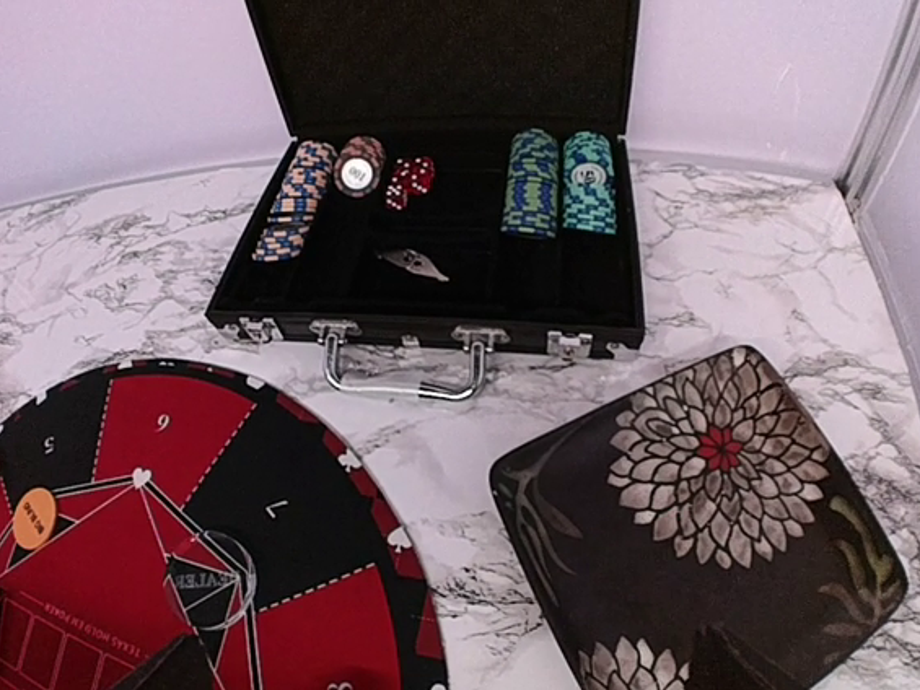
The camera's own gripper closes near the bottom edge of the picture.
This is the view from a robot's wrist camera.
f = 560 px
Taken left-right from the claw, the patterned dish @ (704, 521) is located 14.4 cm right.
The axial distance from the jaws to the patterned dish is 16.1 cm.
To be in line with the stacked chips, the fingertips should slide 6.5 cm right.
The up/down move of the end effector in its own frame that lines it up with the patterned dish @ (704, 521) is 10.5 cm down.
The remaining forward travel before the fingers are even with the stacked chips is 35.3 cm.
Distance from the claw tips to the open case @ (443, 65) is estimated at 43.5 cm.
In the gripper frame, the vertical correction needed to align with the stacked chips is 5.1 cm up.
